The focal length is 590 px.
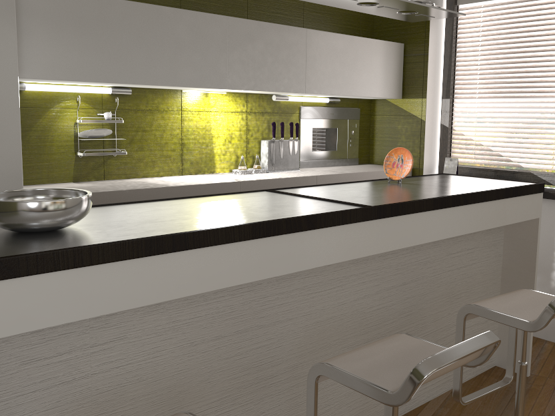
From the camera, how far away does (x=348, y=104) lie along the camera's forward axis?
475 cm

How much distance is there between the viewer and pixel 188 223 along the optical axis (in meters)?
1.91

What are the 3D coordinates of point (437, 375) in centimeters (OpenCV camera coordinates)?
(45, 47, 166)

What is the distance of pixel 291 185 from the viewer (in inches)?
151

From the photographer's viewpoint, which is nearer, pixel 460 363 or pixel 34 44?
pixel 460 363

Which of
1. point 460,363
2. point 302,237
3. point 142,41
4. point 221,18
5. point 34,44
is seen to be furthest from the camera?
point 221,18

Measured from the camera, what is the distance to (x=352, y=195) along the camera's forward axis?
104 inches

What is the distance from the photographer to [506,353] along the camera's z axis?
349cm

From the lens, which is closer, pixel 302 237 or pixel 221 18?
pixel 302 237

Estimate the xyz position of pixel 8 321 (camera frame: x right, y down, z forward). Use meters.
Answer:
(-0.65, 0.27, 1.46)

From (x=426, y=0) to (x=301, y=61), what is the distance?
134 cm

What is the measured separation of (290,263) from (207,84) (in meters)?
1.76

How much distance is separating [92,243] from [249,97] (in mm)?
2646

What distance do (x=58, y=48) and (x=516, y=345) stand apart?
8.44 feet

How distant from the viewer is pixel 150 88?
11.8 feet

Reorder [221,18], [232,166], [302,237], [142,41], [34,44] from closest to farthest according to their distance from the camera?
[302,237] < [34,44] < [142,41] < [221,18] < [232,166]

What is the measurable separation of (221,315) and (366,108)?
316 centimetres

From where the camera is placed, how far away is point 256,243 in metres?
1.94

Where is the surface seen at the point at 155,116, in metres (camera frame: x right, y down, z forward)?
(-0.75, -0.57, 3.65)

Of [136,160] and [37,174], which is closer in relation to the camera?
[37,174]

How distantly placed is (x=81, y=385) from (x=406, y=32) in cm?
373

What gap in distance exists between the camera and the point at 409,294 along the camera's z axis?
9.44 ft

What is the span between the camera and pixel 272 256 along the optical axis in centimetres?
199
